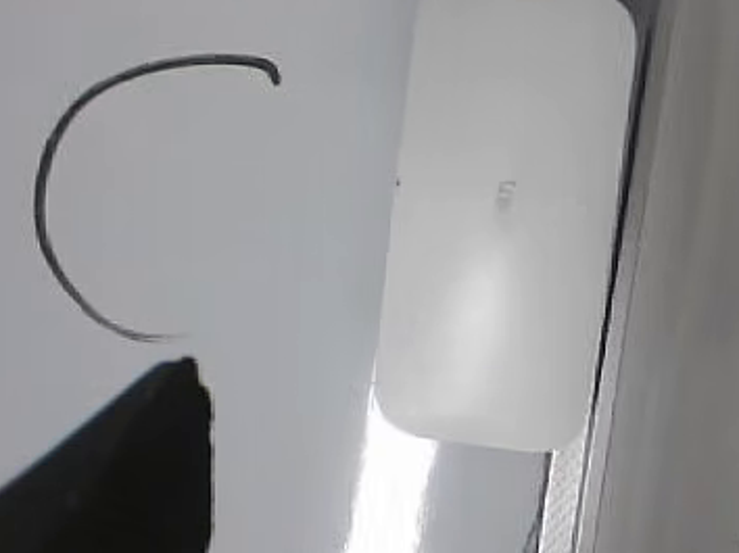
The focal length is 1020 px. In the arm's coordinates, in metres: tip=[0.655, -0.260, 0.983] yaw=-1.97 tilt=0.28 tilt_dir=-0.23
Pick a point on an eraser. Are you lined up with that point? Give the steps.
Eraser: at (504, 213)
Where the gripper would land: (493, 214)
Offset right in the image ≈ 0.003 m
Offset up in the image ≈ 0.000 m
Image right, in the arm's axes = (cos(yaw), sin(yaw)) = (cos(-1.97), sin(-1.97)) = (-0.389, -0.921)
Image up, in the arm's axes = (-sin(yaw), cos(yaw)) = (0.921, -0.389)
Move = offset right × image right + offset up × image up = 0.003 × (-0.389, -0.921) + 0.000 × (0.921, -0.389) = (-0.001, -0.003) m
New position = tip + move = (0.655, -0.260) + (-0.001, -0.003) = (0.654, -0.263) m
Distance to move = √((-0.001)² + (-0.003)²) = 0.003 m
Lined up (within 0.02 m)? 0.003 < 0.02, so yes
